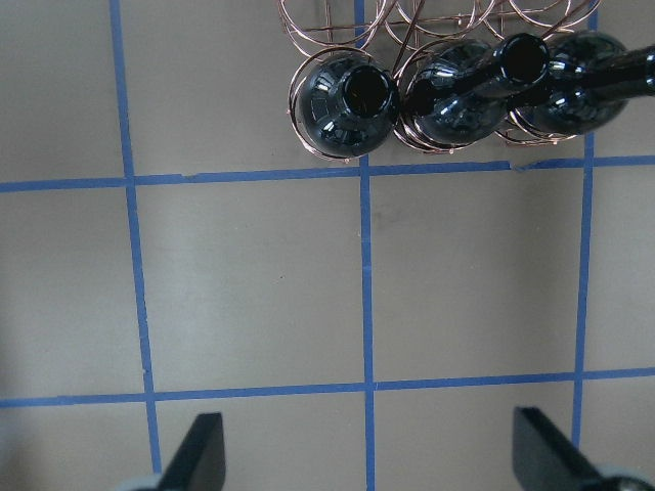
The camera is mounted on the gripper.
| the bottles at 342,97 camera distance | 9 in |
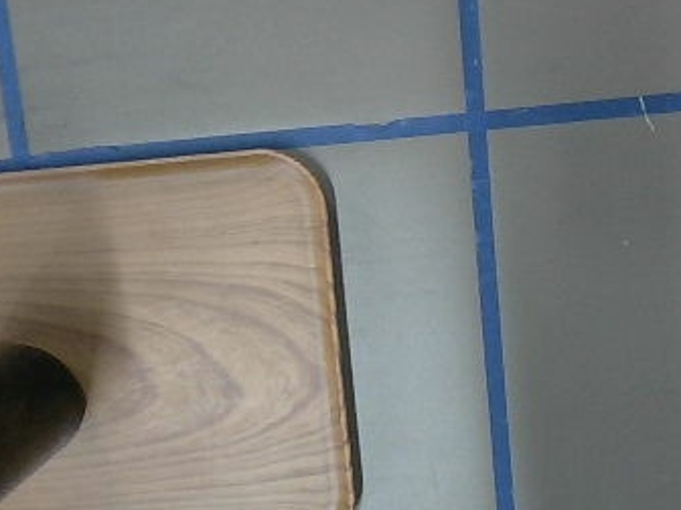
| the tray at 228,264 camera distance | 20 in |
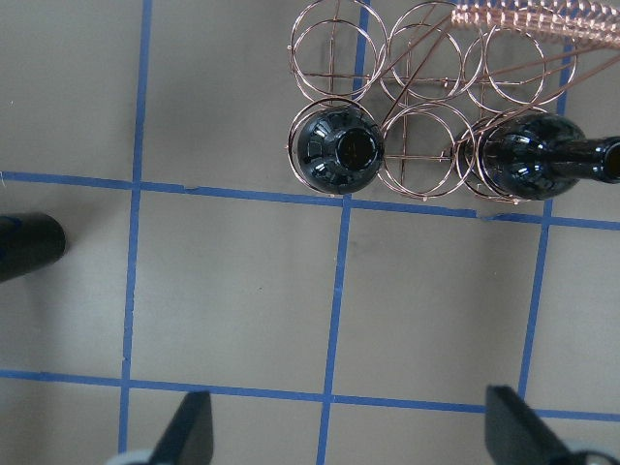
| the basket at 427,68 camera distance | 20 in |
